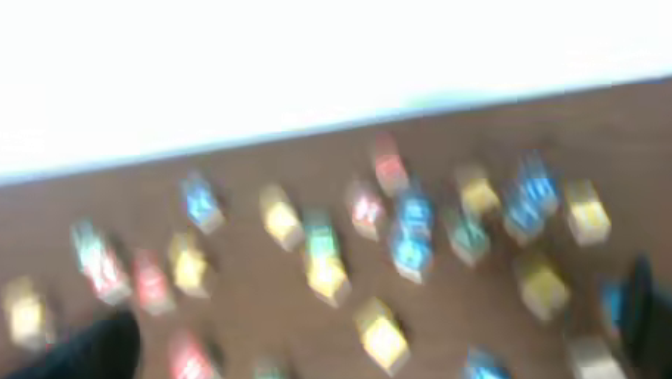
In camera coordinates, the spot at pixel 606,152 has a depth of 55.2 centimetres.
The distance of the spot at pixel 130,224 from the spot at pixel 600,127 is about 61.8 centimetres.
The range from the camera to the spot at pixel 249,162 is 66.8 centimetres.
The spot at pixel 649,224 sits 48.9 centimetres from the camera.
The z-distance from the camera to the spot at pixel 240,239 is 59.4 centimetres.
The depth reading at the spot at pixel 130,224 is 64.9 centimetres.
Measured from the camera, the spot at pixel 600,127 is 57.6 centimetres away.
